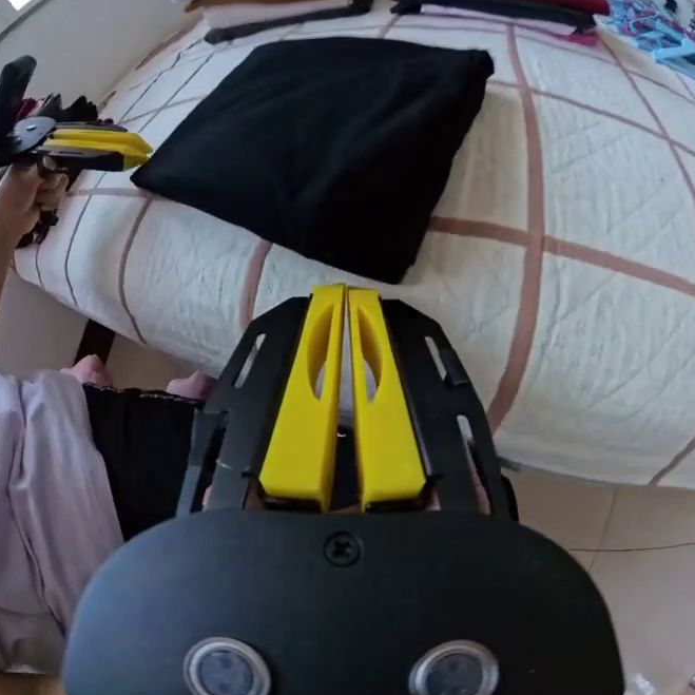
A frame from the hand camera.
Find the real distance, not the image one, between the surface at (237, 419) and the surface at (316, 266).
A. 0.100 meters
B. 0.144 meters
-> B
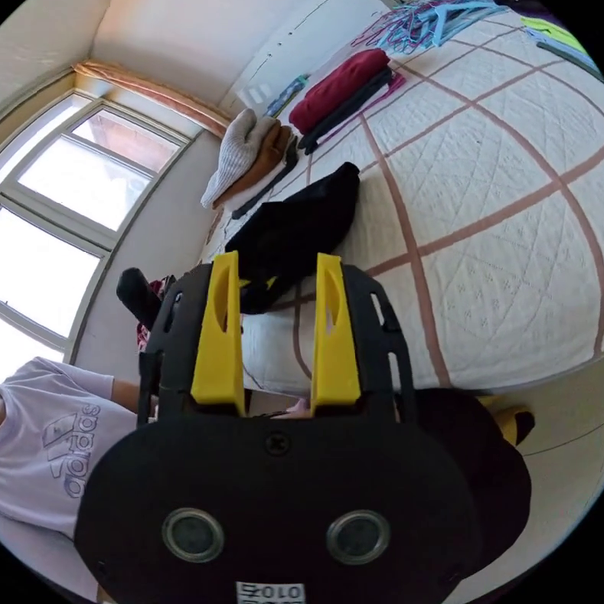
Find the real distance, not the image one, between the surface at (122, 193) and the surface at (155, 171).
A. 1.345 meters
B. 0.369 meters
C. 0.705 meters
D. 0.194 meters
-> B
